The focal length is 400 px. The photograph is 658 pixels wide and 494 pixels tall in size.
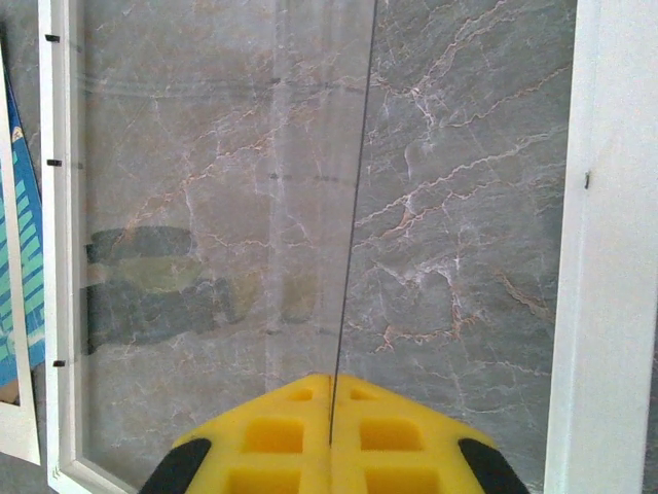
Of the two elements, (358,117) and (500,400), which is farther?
(358,117)

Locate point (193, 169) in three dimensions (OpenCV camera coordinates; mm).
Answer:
(-81, -43, 234)

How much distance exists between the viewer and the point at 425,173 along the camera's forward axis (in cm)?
16.4

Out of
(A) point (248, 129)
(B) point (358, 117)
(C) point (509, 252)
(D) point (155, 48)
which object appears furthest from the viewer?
(D) point (155, 48)

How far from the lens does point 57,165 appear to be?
27.5 cm

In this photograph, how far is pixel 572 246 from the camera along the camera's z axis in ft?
0.443

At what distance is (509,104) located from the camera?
0.146 metres

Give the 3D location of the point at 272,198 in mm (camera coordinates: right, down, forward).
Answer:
(-31, -23, 205)

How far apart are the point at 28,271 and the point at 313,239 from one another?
29.7 centimetres

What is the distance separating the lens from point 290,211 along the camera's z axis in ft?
0.655

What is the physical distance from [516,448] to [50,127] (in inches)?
12.97

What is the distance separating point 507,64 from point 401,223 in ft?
0.234

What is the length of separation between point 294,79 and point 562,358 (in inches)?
6.49

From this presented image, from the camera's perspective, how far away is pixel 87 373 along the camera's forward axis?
0.306 m

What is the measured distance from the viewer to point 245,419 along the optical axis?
2.76 inches

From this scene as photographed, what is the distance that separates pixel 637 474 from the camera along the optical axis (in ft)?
0.390

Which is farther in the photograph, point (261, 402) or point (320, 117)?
point (320, 117)

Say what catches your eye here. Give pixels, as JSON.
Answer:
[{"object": "thin clear sheet", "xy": [354, 207]}]
